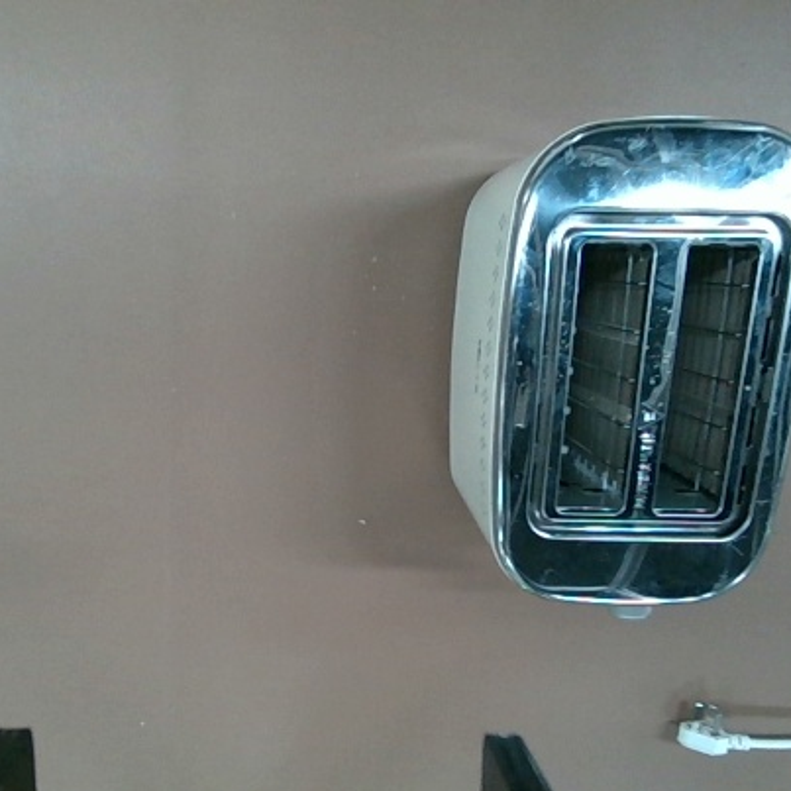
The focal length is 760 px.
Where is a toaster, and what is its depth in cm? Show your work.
Location: (646, 364)
Edge pixels: (604, 603), (654, 119)
Size in pixels = √((654 - 604)² + (603 - 119)²) = 487 px
True size ≈ 24.3 cm
Depth = focal length · true size / size in pixels = 760 · 24.3 / 487 = 37.9 cm
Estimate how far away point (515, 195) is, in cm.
36.8
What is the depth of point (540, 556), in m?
0.41
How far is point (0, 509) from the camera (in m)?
0.59
